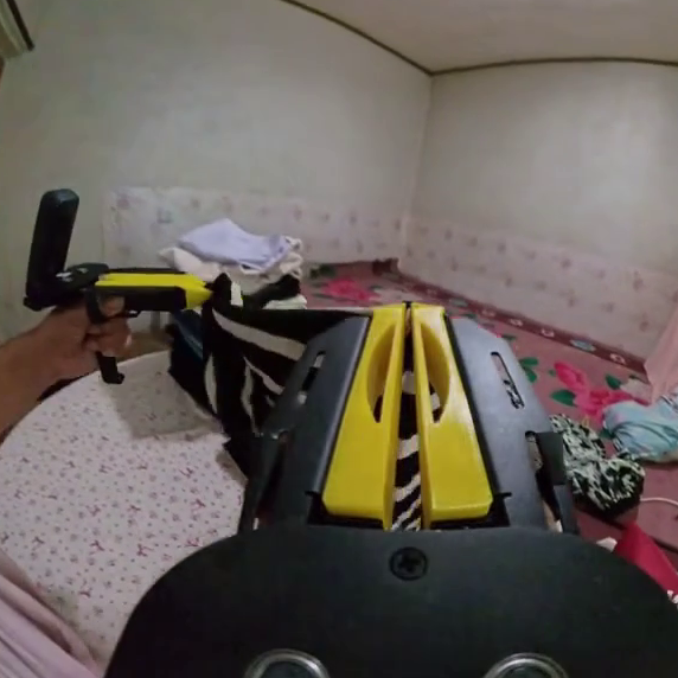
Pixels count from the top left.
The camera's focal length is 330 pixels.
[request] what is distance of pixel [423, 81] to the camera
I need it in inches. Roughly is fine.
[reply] 90in
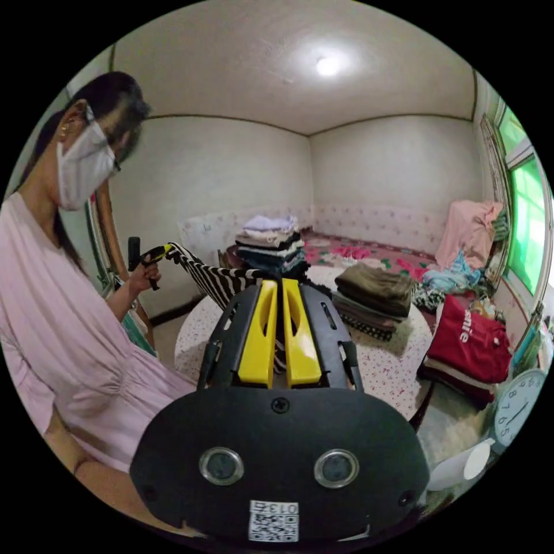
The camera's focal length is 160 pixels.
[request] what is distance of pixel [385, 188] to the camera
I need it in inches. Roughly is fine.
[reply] 69in
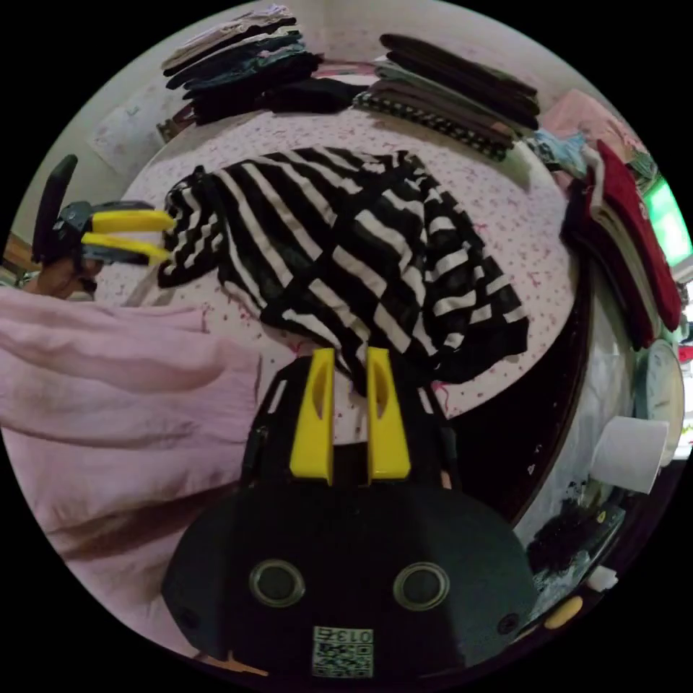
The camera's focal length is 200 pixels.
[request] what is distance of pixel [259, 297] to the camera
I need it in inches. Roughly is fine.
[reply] 6in
